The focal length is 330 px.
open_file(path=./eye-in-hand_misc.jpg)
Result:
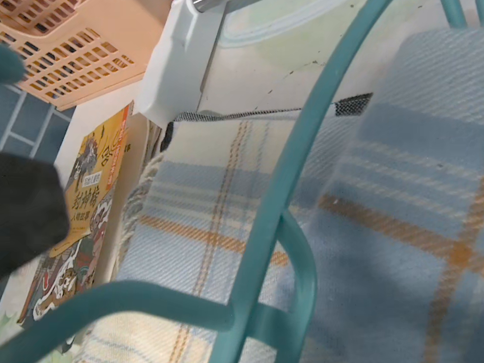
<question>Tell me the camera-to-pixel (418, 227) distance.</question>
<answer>Depth: 0.115 m.</answer>
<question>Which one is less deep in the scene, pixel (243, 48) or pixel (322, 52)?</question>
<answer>The nearer one is pixel (322, 52).</answer>
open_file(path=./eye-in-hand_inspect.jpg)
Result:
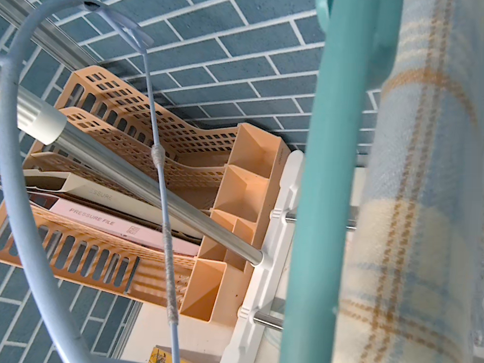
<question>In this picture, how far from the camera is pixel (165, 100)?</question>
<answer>Roughly 0.688 m.</answer>
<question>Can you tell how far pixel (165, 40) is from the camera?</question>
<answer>0.529 m or so.</answer>
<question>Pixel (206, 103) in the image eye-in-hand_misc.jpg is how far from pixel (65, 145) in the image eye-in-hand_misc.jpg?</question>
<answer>~0.289 m</answer>
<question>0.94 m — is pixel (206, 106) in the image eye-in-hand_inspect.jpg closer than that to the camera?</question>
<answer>yes</answer>
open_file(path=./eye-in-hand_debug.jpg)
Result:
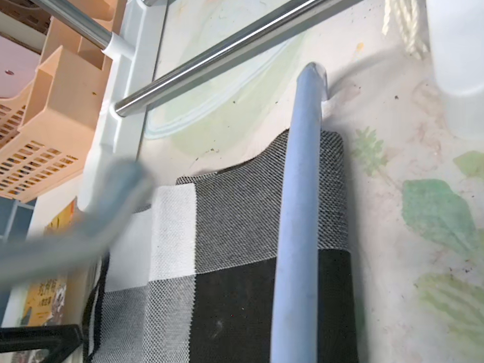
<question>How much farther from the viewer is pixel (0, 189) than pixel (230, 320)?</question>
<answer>Pixel (0, 189) is farther by 0.371 m.</answer>
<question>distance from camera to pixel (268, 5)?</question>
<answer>I'd say 0.348 m.</answer>
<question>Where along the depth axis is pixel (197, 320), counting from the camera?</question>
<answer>0.235 m.</answer>
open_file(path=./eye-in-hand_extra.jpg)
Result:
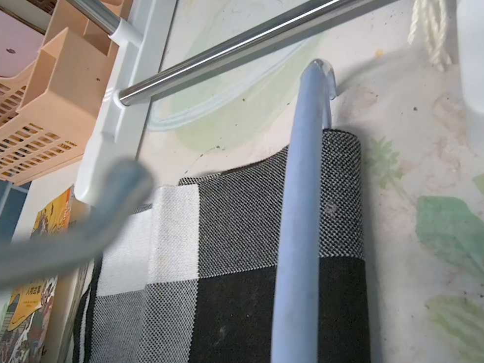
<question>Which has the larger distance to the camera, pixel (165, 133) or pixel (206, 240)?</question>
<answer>Pixel (165, 133) lies farther out.</answer>
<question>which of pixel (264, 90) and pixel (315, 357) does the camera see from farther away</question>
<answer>That would be pixel (264, 90).</answer>
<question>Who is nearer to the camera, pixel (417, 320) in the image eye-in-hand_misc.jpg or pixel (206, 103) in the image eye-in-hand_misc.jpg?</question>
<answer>That's pixel (417, 320) in the image eye-in-hand_misc.jpg.</answer>
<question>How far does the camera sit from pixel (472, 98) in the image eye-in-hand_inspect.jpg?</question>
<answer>It's 0.148 m away.</answer>
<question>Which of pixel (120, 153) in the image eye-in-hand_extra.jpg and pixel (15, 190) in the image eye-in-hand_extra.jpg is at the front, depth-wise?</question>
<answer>Pixel (120, 153) in the image eye-in-hand_extra.jpg.</answer>
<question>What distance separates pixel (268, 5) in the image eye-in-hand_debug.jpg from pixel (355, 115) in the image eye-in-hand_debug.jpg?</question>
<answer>My estimate is 0.175 m.</answer>
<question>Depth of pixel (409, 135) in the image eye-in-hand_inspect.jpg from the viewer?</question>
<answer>Its depth is about 0.141 m.</answer>
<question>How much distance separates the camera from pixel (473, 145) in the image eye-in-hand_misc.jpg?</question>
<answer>Depth: 0.113 m.</answer>
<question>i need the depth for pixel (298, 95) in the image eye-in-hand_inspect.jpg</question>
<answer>0.513 m or so.</answer>
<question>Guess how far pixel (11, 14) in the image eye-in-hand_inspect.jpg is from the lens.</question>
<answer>The camera is 0.568 m from pixel (11, 14) in the image eye-in-hand_inspect.jpg.</answer>
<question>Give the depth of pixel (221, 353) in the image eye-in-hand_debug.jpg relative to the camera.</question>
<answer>Estimated at 0.212 m.</answer>
